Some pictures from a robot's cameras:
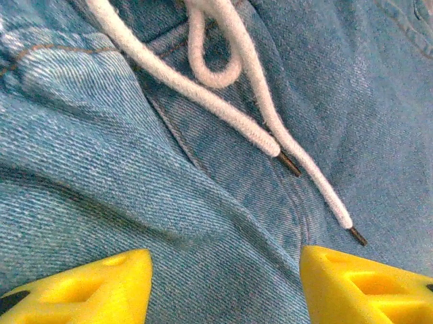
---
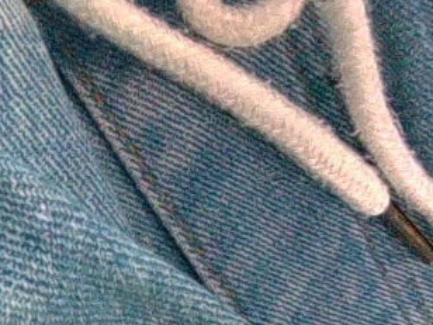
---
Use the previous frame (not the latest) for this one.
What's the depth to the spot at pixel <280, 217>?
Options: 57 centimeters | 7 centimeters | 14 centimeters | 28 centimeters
14 centimeters
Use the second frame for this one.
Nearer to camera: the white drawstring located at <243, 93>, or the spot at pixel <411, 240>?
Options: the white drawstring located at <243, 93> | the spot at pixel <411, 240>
the white drawstring located at <243, 93>
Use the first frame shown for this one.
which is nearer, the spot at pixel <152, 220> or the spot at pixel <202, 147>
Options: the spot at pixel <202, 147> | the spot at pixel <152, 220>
the spot at pixel <152, 220>
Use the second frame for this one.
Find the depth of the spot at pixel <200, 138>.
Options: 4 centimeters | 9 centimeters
9 centimeters
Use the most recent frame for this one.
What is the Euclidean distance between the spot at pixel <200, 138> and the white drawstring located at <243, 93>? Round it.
1 centimeter
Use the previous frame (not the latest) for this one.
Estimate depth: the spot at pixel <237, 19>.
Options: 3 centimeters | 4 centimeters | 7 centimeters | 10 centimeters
10 centimeters
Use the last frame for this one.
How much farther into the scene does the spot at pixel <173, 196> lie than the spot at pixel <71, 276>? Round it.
2 centimeters
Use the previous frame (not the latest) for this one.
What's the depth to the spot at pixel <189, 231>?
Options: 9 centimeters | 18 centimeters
9 centimeters
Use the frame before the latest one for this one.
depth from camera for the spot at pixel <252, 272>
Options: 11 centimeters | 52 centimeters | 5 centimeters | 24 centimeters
11 centimeters
